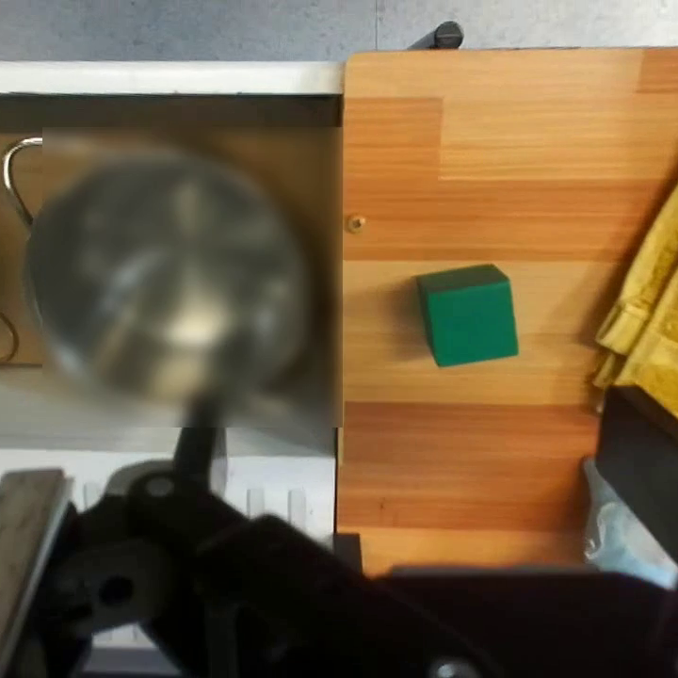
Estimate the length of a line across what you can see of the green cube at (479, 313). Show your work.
True size ≈ 3.1 cm
Edges: (424, 322), (513, 309)
Size in pixels = sqrt((513 - 424)^2 + (322 - 309)^2) = 90 px
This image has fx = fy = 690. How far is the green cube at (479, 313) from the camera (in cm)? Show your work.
Depth = focal length * true size / size in pixels = 690 * 3.1 / 90 = 23.8 cm
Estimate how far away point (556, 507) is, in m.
0.297
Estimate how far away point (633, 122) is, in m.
0.250
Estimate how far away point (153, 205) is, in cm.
31.9
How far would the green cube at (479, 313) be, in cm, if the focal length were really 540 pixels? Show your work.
Depth = focal length * true size / size in pixels = 540 * 3.1 / 90 = 18.6 cm
